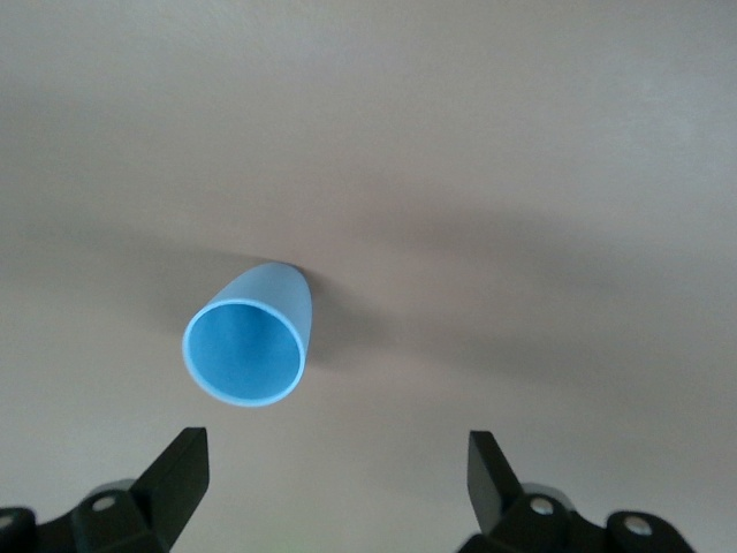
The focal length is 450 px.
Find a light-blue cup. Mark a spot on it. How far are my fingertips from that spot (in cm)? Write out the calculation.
Where the fingertips would meet: at (342, 440), depth ≈ 16.4 cm
Light-blue cup: at (247, 340), depth ≈ 34.7 cm
Forward = object depth − fingertip depth = 34.7 − 16.4 = 18.3 cm
Right of the fingertips ≈ -8.6 cm
Down from the fingertips ≈ -1.1 cm
Straight-line distance = √(forward² + right² + down²) = √(18.3² + (-8.6)² + (-1.1)²) = 20.2 cm
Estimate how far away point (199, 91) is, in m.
0.321
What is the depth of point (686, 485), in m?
0.438
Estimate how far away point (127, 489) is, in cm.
11.2
